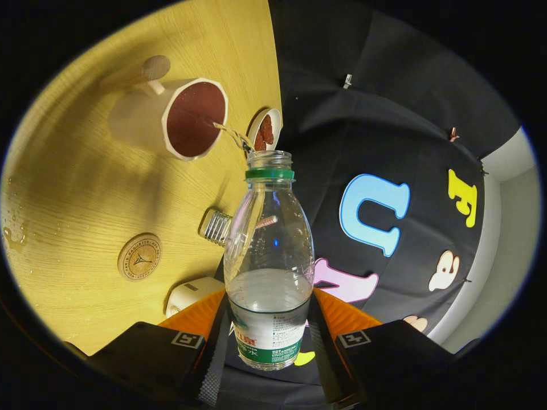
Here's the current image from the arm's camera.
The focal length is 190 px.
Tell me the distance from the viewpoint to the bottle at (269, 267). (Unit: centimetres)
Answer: 9.9 cm
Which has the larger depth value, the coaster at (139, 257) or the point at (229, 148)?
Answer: the point at (229, 148)
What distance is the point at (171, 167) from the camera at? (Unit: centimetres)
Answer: 27.1 cm
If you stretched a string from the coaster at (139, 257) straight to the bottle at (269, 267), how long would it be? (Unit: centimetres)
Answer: 26.3 cm
